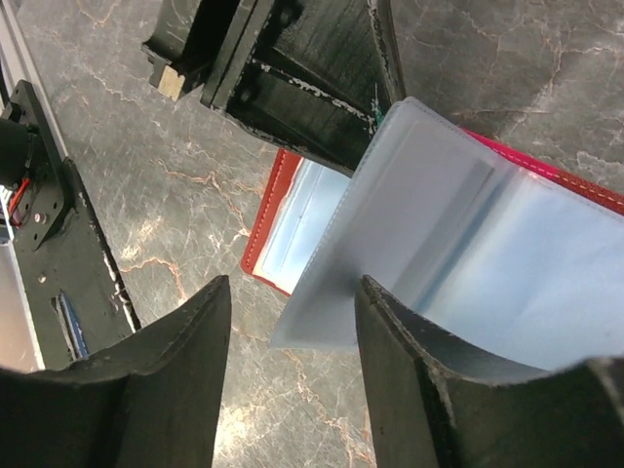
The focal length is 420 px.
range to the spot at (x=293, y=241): 0.207 m.
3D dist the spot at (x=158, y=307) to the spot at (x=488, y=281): 0.209 m.
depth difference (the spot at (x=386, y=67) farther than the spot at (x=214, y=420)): 0.026 m.
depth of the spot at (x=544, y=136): 0.165 m.
